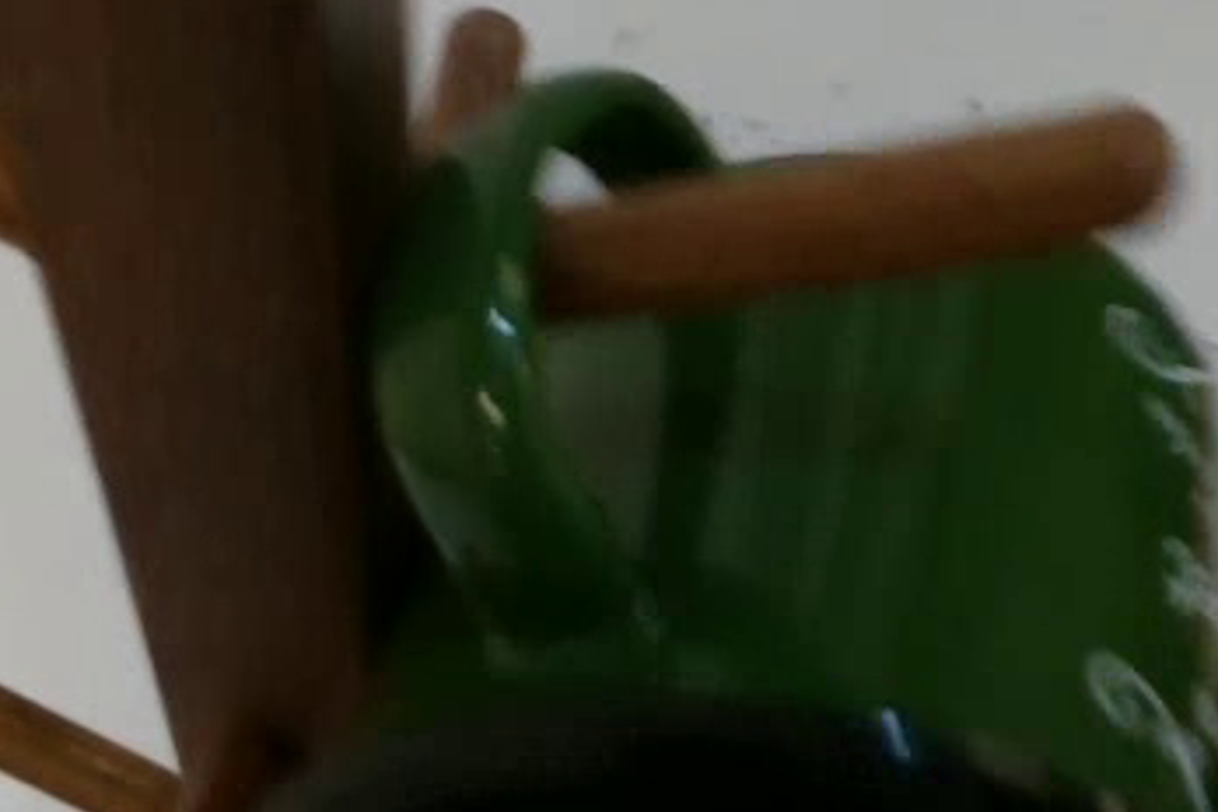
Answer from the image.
Suppose you trimmed away the left half of the picture. Would most of the peg remain? yes
If we cropped this photo down to only its right half, would the green mug still be in it? yes
